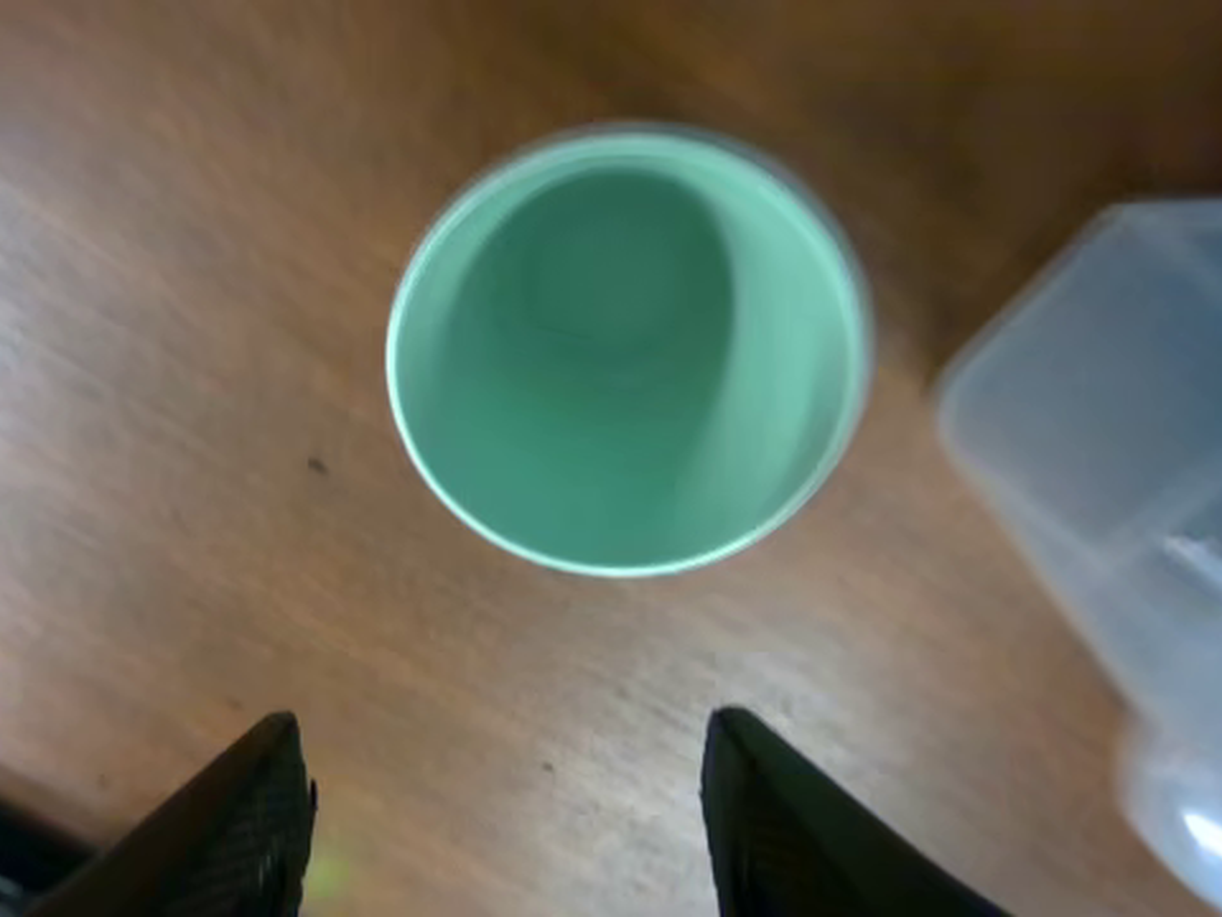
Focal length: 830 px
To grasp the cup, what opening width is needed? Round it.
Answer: Approx. 8 centimetres
